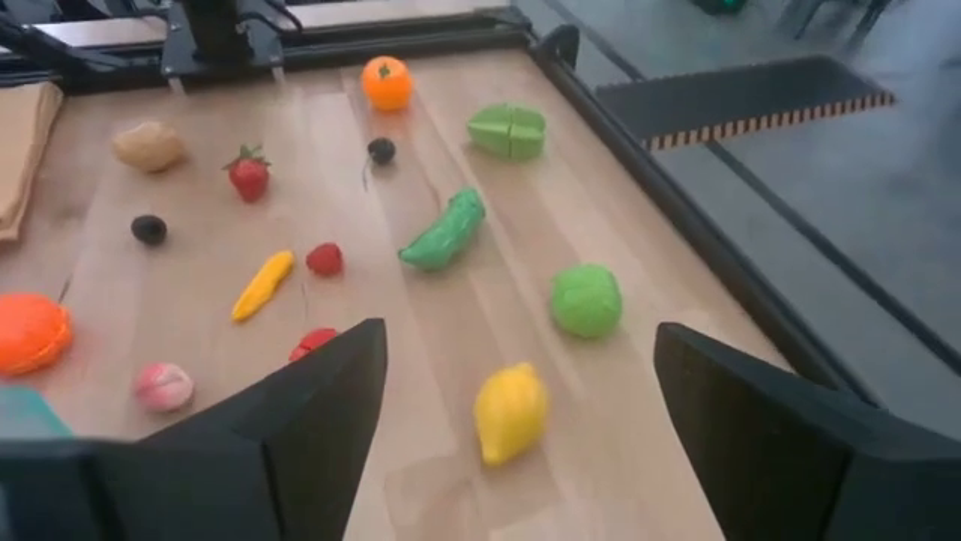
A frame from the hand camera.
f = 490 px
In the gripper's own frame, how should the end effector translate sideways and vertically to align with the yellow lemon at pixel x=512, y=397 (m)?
right 0.008 m / down 0.109 m
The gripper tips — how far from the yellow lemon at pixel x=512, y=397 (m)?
0.172 m
